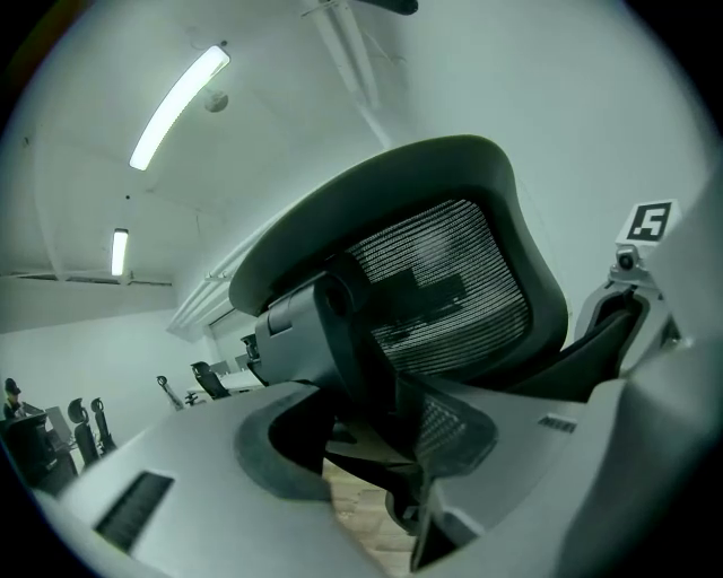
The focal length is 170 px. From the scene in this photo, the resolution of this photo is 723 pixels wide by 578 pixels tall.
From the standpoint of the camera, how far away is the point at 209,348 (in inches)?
100.59

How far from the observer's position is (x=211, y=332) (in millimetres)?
2716
